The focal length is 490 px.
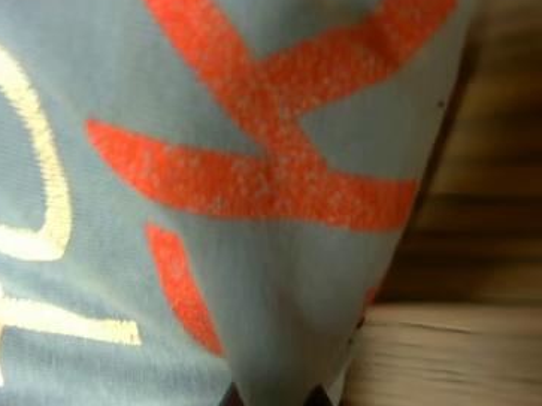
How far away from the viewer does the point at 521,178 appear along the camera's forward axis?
0.092 m

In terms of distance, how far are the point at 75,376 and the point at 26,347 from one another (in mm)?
18

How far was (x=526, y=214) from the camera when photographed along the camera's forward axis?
0.093 metres

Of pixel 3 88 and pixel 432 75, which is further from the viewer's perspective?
pixel 3 88

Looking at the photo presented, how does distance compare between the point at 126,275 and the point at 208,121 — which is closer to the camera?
the point at 208,121

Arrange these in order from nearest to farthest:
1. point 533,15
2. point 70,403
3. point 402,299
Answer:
point 533,15 < point 402,299 < point 70,403

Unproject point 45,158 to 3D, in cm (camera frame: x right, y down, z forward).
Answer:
(-5.7, -1.1, 12.3)

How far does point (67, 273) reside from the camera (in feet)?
0.426

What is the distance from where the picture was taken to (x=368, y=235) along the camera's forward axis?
99 mm

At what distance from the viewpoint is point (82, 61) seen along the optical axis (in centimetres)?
11.0

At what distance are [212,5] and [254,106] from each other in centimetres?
2.1

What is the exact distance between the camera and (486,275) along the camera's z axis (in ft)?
0.324

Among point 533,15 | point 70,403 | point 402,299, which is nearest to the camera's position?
point 533,15

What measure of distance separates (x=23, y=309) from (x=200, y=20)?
0.324 ft

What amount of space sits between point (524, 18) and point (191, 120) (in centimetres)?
6.4

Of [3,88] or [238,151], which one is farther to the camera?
[3,88]

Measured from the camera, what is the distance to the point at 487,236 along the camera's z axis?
97 mm

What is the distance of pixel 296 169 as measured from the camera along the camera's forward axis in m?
0.098

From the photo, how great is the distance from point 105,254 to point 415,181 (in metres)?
0.077

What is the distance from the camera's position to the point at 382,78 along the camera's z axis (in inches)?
3.53

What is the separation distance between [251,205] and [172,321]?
0.040 meters

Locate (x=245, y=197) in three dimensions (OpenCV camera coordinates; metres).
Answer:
(-0.005, -0.001, 0.101)

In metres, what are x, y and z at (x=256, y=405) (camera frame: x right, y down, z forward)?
(-0.002, 0.032, 0.076)
